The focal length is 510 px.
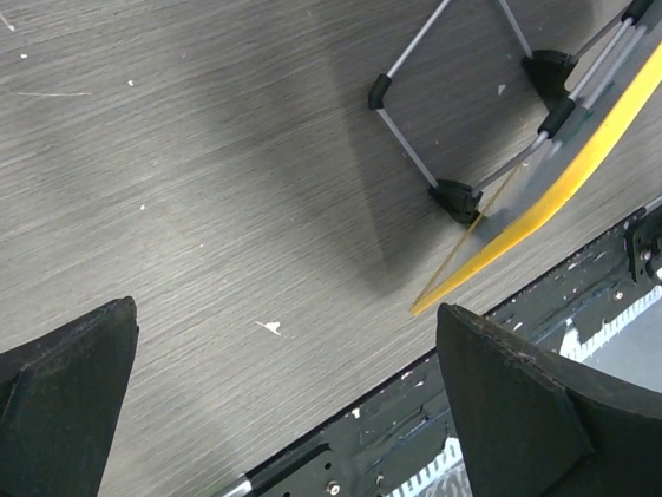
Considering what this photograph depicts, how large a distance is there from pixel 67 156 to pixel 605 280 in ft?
1.823

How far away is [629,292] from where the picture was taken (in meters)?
0.614

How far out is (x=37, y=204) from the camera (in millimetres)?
275

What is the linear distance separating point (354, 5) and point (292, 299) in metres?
0.213

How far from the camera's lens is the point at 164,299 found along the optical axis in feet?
1.065

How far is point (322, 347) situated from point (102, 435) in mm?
288

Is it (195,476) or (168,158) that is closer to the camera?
(168,158)

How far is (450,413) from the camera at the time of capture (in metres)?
0.488

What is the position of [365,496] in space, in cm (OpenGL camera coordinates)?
(2.9, -21.8, -44.8)

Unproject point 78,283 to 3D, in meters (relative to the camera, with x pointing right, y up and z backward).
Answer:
(-0.151, -0.021, -0.295)

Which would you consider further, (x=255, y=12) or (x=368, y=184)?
(x=368, y=184)

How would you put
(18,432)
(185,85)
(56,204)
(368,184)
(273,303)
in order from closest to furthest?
(18,432) → (56,204) → (185,85) → (273,303) → (368,184)

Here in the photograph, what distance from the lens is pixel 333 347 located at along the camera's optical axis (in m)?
0.405

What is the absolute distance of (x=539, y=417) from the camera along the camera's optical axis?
91mm

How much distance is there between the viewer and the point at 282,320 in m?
0.375

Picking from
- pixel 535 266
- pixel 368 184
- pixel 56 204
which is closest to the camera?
pixel 56 204

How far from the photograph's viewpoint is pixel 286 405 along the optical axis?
0.392m

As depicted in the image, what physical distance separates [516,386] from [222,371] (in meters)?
0.287

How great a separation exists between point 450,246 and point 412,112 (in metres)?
0.121

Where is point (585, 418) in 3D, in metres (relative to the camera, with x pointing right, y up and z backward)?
(0.037, -0.025, -0.077)

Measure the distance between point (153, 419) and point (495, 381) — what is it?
28.8 centimetres

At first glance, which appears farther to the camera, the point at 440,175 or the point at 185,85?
the point at 440,175

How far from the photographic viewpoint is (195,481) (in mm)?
363
